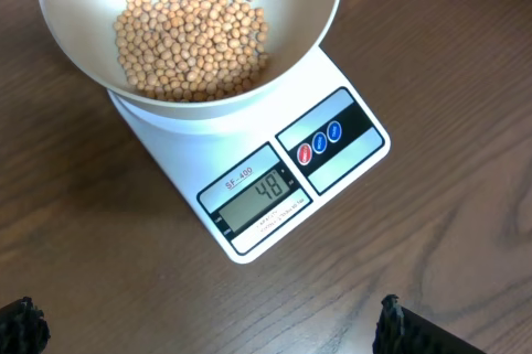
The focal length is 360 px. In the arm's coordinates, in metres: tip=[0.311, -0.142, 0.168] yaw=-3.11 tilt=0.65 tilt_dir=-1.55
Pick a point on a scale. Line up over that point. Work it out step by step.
Scale: pixel (268, 159)
Spot straight below the gripper: (210, 289)
Error right in the image ≈ 0.041 m
Error up in the image ≈ 0.094 m
Image right, in the arm's axes = (cos(yaw), sin(yaw)) = (cos(-3.11), sin(-3.11)) = (-1.000, -0.032)
Image up, in the arm's axes = (-sin(yaw), cos(yaw)) = (0.032, -1.000)
Move = error right × image right + error up × image up = 0.041 × (-1.000, -0.032) + 0.094 × (0.032, -1.000) = (-0.038, -0.095) m
New position = tip + move = (0.311, -0.142) + (-0.038, -0.095) = (0.273, -0.237) m
Length of the move = √((-0.038)² + (-0.095)²) = 0.102 m
Lined up before moving (within 0.02 m)? 0.102 ≥ 0.02, so no
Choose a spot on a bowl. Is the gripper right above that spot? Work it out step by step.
Bowl: pixel (80, 20)
Spot straight below the gripper: (210, 289)
Error right in the image ≈ -0.084 m
Error up in the image ≈ 0.168 m
Image right, in the arm's axes = (cos(yaw), sin(yaw)) = (cos(-3.11), sin(-3.11)) = (-1.000, -0.032)
Image up, in the arm's axes = (-sin(yaw), cos(yaw)) = (0.032, -1.000)
Move = error right × image right + error up × image up = -0.084 × (-1.000, -0.032) + 0.168 × (0.032, -1.000) = (0.089, -0.165) m
New position = tip + move = (0.311, -0.142) + (0.089, -0.165) = (0.400, -0.307) m
Length of the move = √(0.089² + (-0.165)²) = 0.187 m
Lined up (within 0.02 m)? 0.187 ≥ 0.02, so no
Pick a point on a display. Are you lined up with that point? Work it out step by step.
Display: pixel (268, 189)
Spot straight below the gripper: (210, 289)
Error right in the image ≈ 0.041 m
Error up in the image ≈ 0.072 m
Image right, in the arm's axes = (cos(yaw), sin(yaw)) = (cos(-3.11), sin(-3.11)) = (-1.000, -0.032)
Image up, in the arm's axes = (-sin(yaw), cos(yaw)) = (0.032, -1.000)
Move = error right × image right + error up × image up = 0.041 × (-1.000, -0.032) + 0.072 × (0.032, -1.000) = (-0.039, -0.073) m
New position = tip + move = (0.311, -0.142) + (-0.039, -0.073) = (0.272, -0.215) m
Length of the move = √((-0.039)² + (-0.073)²) = 0.083 m
Lined up (within 0.02 m)? 0.083 ≥ 0.02, so no
